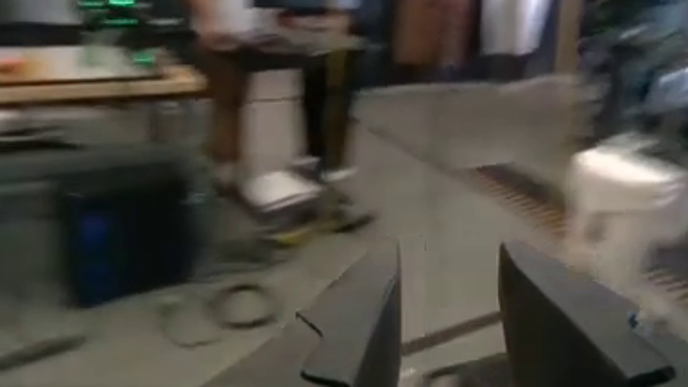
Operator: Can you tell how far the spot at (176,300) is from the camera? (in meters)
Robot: 2.475 meters.
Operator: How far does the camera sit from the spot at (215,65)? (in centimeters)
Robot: 278.6 centimeters.
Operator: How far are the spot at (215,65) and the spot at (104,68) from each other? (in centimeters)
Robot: 50.2 centimeters.
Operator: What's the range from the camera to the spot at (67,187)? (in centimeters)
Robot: 226.8 centimeters.
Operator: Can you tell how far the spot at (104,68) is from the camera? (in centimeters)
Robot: 247.3 centimeters.
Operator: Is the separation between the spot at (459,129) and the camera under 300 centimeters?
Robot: No.
